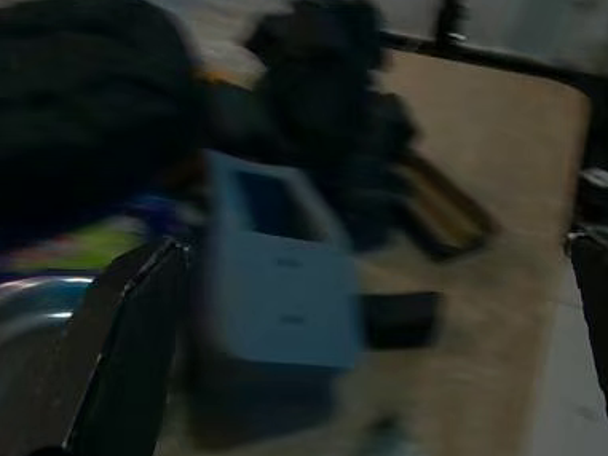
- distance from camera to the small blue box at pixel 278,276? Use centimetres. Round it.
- 23 centimetres
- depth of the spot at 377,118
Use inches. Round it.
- 12 inches
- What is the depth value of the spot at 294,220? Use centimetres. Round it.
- 27 centimetres
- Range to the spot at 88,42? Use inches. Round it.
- 9 inches
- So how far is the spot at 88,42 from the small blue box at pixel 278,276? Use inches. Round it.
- 4 inches
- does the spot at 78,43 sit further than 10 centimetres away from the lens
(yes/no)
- yes
